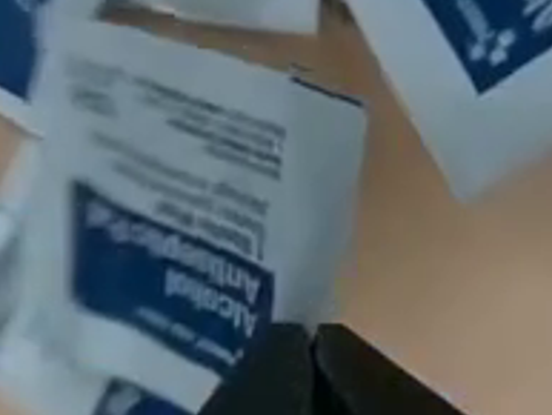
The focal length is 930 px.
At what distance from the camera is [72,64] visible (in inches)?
4.90

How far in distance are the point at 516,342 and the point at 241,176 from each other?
0.150 feet

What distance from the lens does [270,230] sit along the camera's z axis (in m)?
0.123

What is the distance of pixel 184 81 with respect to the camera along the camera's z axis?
0.121 meters

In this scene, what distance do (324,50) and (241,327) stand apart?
39 mm

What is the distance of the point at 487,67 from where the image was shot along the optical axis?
0.110 m

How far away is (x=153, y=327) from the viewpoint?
0.133 m

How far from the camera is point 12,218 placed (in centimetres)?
13.8

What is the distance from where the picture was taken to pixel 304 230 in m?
0.122

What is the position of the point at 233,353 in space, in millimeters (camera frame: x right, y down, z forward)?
(-6, 20, 129)

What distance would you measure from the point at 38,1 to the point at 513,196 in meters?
0.068

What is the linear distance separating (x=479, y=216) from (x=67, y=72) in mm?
59

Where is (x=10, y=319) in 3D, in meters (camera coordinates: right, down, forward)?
(-0.042, 0.017, 0.144)

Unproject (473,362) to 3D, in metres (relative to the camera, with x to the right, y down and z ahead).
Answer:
(0.028, 0.022, 0.135)

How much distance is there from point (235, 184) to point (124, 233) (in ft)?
0.062

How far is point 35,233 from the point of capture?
137mm

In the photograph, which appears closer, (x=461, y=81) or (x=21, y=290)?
(x=461, y=81)

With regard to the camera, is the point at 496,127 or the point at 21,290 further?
the point at 21,290

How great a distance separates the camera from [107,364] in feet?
0.455
